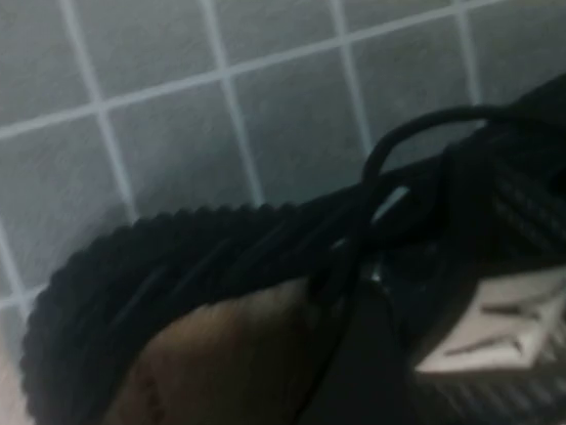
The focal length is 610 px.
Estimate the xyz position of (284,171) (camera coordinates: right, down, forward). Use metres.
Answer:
(0.000, -0.013, 0.198)

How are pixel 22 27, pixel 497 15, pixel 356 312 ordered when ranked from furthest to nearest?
pixel 497 15 → pixel 22 27 → pixel 356 312

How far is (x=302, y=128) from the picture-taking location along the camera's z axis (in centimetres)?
19.7

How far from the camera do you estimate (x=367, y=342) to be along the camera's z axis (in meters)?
0.085

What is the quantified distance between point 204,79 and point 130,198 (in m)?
0.043

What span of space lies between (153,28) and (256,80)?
0.034 m

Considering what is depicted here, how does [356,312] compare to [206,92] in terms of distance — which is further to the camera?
[206,92]

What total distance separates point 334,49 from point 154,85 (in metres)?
0.057

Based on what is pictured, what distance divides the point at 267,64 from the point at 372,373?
0.443 ft

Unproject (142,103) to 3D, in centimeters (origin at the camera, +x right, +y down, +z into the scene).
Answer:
(-4.3, -3.3, 18.9)

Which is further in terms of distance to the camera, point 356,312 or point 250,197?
point 250,197

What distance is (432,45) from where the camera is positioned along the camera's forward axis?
200 mm

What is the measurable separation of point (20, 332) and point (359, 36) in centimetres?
14.0

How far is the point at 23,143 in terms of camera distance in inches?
7.29

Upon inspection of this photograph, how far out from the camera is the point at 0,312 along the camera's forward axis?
19.0 centimetres

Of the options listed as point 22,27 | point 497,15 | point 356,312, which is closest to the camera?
point 356,312

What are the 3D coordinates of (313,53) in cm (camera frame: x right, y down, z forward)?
(1.0, -5.0, 19.4)

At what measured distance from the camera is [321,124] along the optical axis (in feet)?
0.648

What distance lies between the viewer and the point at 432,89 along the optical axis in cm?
20.2

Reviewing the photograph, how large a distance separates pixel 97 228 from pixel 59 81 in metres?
0.045

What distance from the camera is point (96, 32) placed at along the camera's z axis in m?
0.184

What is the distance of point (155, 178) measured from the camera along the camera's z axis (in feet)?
0.631

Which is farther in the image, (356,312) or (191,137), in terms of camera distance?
(191,137)
